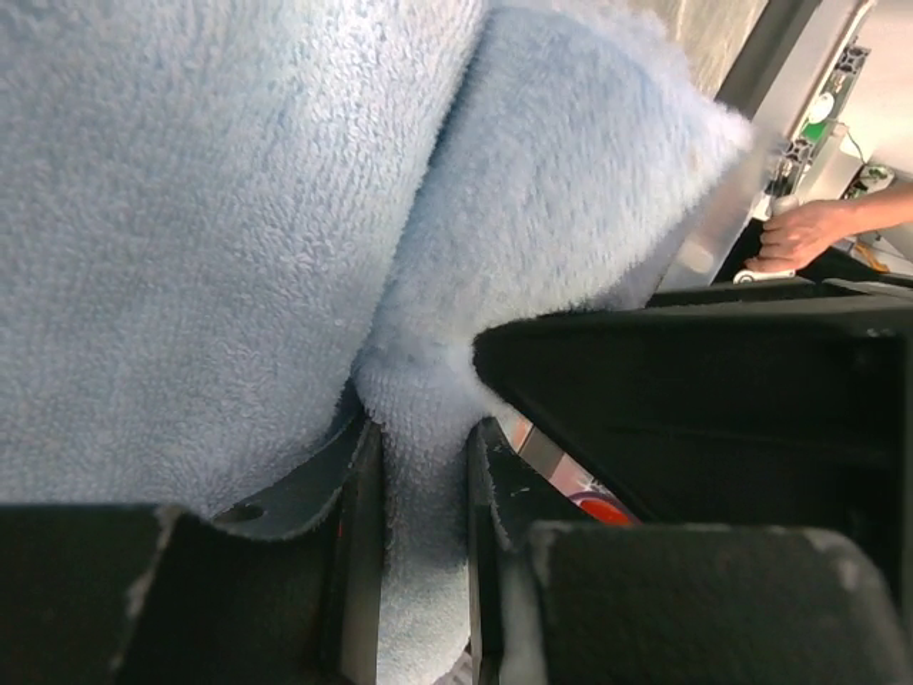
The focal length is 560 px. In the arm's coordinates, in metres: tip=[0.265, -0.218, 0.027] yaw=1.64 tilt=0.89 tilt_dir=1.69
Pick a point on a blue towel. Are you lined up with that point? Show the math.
Blue towel: at (578, 150)
Spot straight below the gripper: (371, 369)
Error right in the image ≈ 0.030 m
Error up in the image ≈ 0.068 m
Image right, in the arm's axes = (cos(yaw), sin(yaw)) = (cos(1.64), sin(1.64)) = (-0.069, 0.998)
Image up, in the arm's axes = (-sin(yaw), cos(yaw)) = (-0.998, -0.069)
Move = error right * image right + error up * image up = 0.030 * (-0.069, 0.998) + 0.068 * (-0.998, -0.069) = (-0.070, 0.025) m
New position = tip + move = (0.265, -0.218) + (-0.070, 0.025) = (0.195, -0.193) m
Length of the move = sqrt((-0.070)^2 + 0.025^2) = 0.074 m
Lined up (within 0.02 m)? 0.074 >= 0.02, so no
